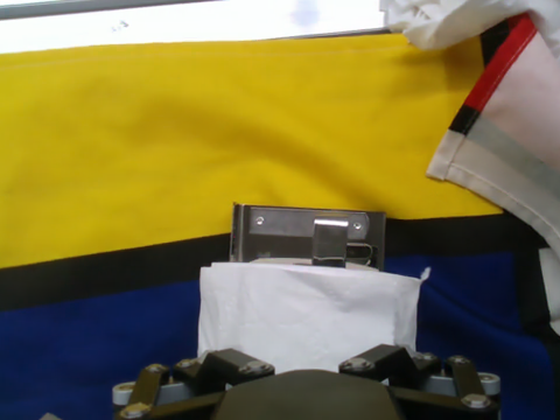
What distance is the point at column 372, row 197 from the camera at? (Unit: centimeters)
roughly 35.4 cm
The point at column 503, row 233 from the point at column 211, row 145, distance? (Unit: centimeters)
roughly 20.8 cm
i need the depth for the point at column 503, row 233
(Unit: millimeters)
roughly 355 mm
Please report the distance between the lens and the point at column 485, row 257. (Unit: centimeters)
roughly 35.3 cm
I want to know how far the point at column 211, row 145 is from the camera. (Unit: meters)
roughly 0.352 m
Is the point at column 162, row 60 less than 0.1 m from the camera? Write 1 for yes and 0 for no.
0
